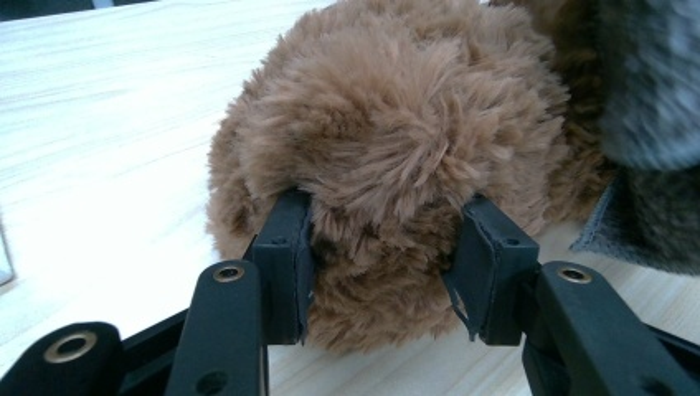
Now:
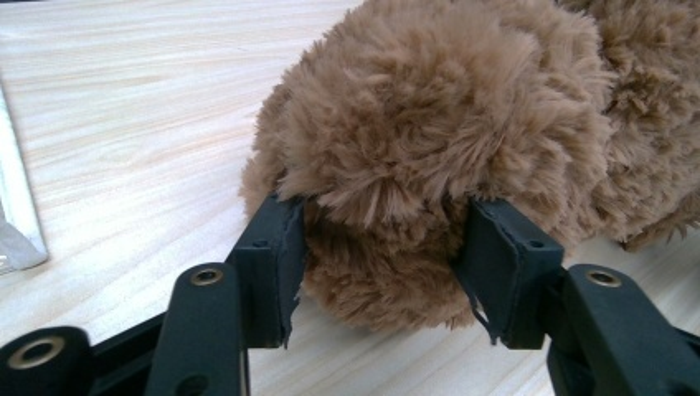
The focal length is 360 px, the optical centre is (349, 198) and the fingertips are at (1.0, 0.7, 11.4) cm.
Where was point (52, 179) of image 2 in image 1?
[18, 198]
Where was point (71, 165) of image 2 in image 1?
[38, 184]
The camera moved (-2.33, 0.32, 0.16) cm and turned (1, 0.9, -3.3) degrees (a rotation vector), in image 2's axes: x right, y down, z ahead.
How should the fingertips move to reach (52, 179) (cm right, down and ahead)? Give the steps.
Match in image 1: (18, 198)
Lens distortion: small
With the camera's turn undone = (18, 198) rotated by (-1, -0.9, 3.3) degrees = (8, 185)
Shift in x = 8 - 52 = -44 px
Pixels from centre = 8 - 349 = -341 px
Depth = (focal length · move right - pixels from centre · move ahead) / shift = (360 · (-2.33) - (-341) · 0.16) / (-44) = (-838.8 - (-54.56)) / (-44) = -784.24 / (-44) = 17.8 cm
Right of the camera ≈ -14.9 cm
Down from the camera ≈ -1.0 cm
Offset = (right, down, depth) - fingertips = (-14.9, -1.0, 17.8) - (1.0, 0.7, 11.4) = (-15.9, -1.7, 6.4) cm
Is that point where the fingertips would close? no
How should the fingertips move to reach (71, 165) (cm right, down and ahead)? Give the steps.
Match in image 1: (38, 184)
Lens distortion: small
With the camera's turn undone = (38, 184) rotated by (-1, -0.9, 3.3) degrees = (29, 172)
Shift in x = 29 - 71 = -42 px
Pixels from centre = 29 - 349 = -320 px
Depth = (focal length · move right - pixels from centre · move ahead) / shift = (360 · (-2.33) - (-320) · 0.16) / (-42) = (-838.8 - (-51.2)) / (-42) = -787.6 / (-42) = 18.8 cm
Right of the camera ≈ -14.7 cm
Down from the camera ≈ -1.7 cm
Offset = (right, down, depth) - fingertips = (-14.7, -1.7, 18.8) - (1.0, 0.7, 11.4) = (-15.7, -2.4, 7.4) cm
Is that point where the fingertips would close? no
